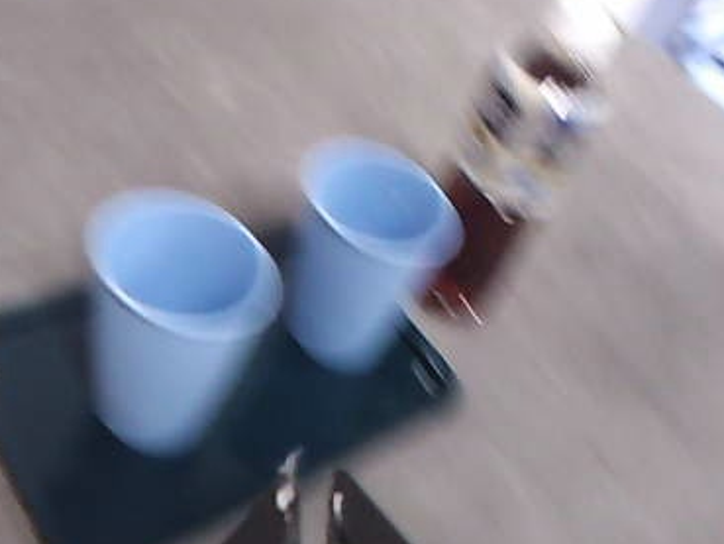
* **distance camera to the spot at pixel 723,383:** 66 centimetres
* **the spot at pixel 163,165 distance from viewpoint:** 62 centimetres
* **range the spot at pixel 132,114 to the spot at pixel 314,499:** 33 centimetres
* **estimated depth of the spot at pixel 314,499:** 47 centimetres
* **sensor-to-spot at pixel 2,380 distance:** 46 centimetres
* **the spot at pixel 354,503 observed depth:** 11 centimetres
* **range to the spot at pixel 132,114:** 65 centimetres
